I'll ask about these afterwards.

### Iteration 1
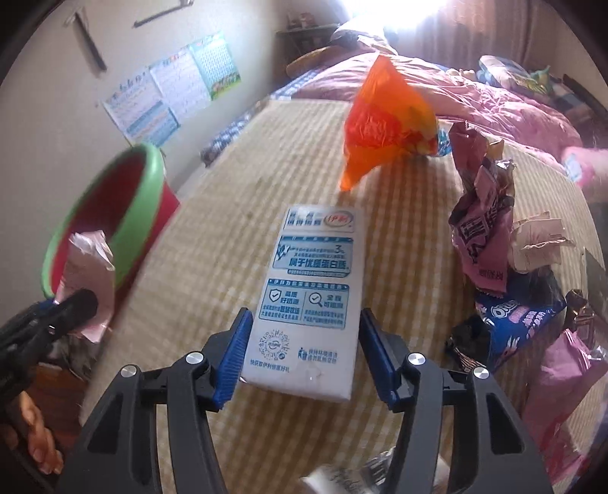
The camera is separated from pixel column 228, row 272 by 17.2 centimetres.
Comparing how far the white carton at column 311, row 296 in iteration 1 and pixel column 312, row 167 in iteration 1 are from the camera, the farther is pixel column 312, row 167 in iteration 1.
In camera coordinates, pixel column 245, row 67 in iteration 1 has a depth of 161.0 centimetres.

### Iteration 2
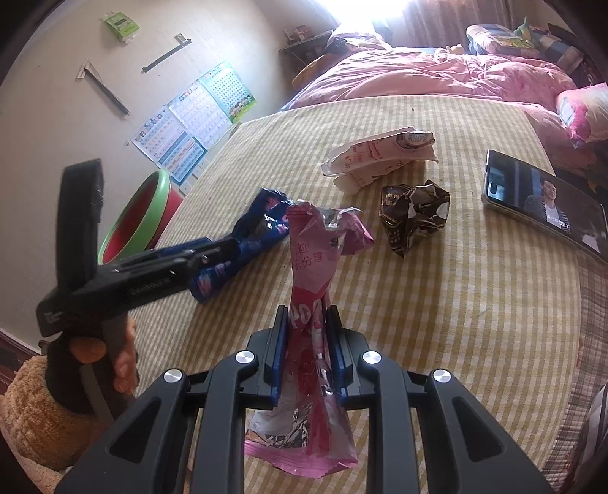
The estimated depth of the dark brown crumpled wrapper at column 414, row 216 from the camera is 13.9 centimetres.
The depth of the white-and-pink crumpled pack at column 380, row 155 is 18.6 centimetres.
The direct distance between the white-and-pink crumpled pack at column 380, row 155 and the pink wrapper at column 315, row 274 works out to 14.2 centimetres.
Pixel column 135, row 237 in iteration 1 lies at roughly 17.4 centimetres from the camera.

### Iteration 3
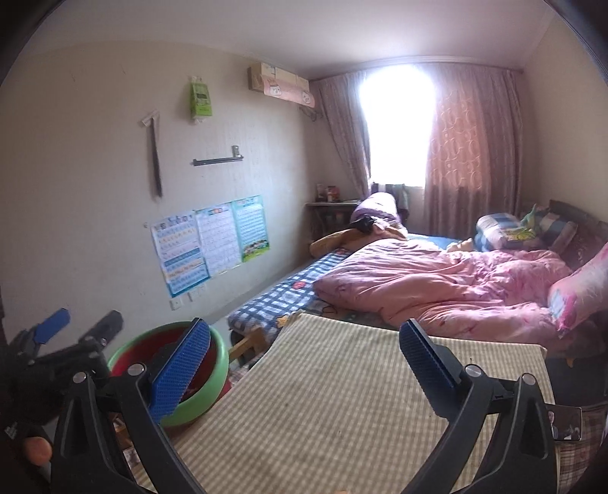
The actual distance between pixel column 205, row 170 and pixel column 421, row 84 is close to 255.5 centimetres.
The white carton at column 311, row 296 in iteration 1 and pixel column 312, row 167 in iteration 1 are 14.8 centimetres apart.
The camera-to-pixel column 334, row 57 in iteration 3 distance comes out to 201.4 centimetres.
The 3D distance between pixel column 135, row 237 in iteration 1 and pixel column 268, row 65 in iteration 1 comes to 258.2 centimetres.
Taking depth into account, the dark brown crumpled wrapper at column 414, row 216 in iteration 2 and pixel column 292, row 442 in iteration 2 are 14.3 centimetres apart.
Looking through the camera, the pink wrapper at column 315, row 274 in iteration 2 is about 10.2 centimetres away.
